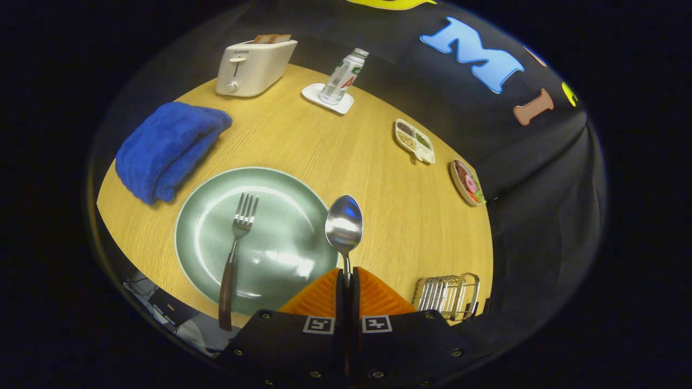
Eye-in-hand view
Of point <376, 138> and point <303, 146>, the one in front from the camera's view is point <303, 146>.
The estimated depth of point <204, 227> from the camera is 16.7 cm.
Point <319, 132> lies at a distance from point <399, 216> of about 27.3 cm.
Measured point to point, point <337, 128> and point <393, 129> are 20.1 cm apart.
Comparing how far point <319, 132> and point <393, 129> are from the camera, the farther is point <393, 129>.
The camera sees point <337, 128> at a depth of 37.9 cm.
